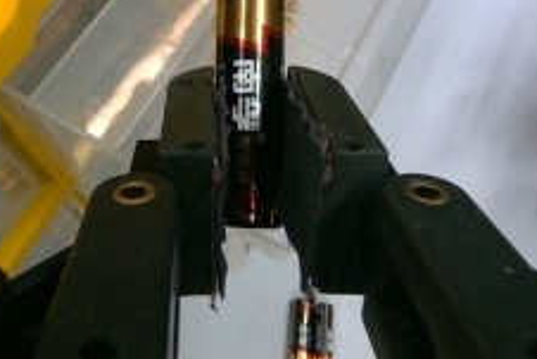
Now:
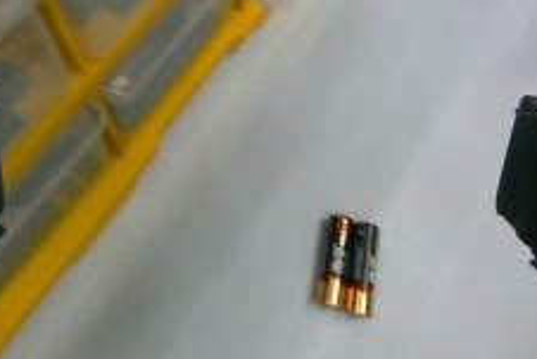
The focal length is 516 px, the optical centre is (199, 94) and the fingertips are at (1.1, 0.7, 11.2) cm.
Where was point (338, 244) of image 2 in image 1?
[302, 323]
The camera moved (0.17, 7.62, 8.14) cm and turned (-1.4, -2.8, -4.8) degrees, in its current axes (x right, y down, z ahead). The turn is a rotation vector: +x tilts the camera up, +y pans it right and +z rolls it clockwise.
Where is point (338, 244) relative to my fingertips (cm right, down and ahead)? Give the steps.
Same point in image 1: (302, 323)
Lens distortion: small
Corrected for the turn = (302, 323) rotated by (1.4, 2.8, 4.8) degrees = (308, 319)
Disparity in y = 319 - 244 = 75 px
Pixels from centre = 319 - 94 = 225 px
Depth = (focal length * move down - pixels from centre * move ahead) / disparity = (516 * 7.62 - 225 * 8.14) / 75 = (3931.92 - 1831.5) / 75 = 2100.42 / 75 = 28.0 cm
Right of the camera = (x - centre x) * depth / focal length = (338 - 199) * 28.0 / 516 = 7.5 cm
Down from the camera = (y - centre y) * depth / focal length = (244 - 94) * 28.0 / 516 = 8.1 cm
From the fingertips = (right, down, depth) - fingertips = (7.5, 8.1, 28.0) - (1.1, 0.7, 11.2) = (6.4, 7.4, 16.8) cm
If I closed now, would that point be between the fingertips? no
